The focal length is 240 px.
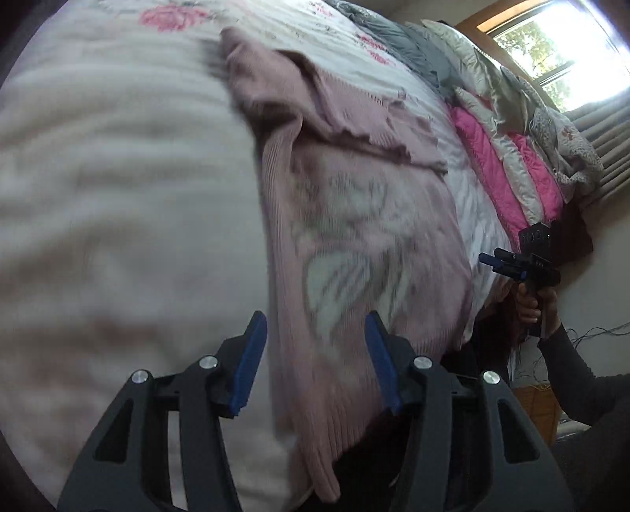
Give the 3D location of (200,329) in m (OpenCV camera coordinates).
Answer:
(-0.063, 0.038, 0.116)

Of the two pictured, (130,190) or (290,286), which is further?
(290,286)

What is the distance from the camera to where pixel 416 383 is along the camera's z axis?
7.1cm

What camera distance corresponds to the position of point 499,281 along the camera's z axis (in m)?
0.56

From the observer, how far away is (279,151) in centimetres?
20.1

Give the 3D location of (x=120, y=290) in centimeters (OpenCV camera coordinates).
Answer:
(-9.8, 1.6, 9.1)

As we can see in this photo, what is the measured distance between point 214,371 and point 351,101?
1.290ft

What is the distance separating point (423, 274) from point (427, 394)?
10.57 inches

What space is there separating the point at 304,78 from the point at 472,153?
851mm

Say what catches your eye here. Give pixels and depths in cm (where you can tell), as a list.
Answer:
- white floral duvet [118, 177]: 9.7 cm
- pink knitted sweater [354, 244]: 23.1 cm
- bright window [551, 43]

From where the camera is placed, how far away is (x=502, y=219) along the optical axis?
721mm

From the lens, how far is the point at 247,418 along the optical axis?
0.390ft

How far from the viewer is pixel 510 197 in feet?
2.27

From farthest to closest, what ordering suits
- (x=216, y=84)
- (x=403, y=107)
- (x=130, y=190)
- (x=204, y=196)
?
(x=403, y=107)
(x=216, y=84)
(x=204, y=196)
(x=130, y=190)

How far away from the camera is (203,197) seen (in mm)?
135

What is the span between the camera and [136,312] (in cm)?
9.5

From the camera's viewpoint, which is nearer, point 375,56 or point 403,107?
point 403,107

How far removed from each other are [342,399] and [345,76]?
0.49 m
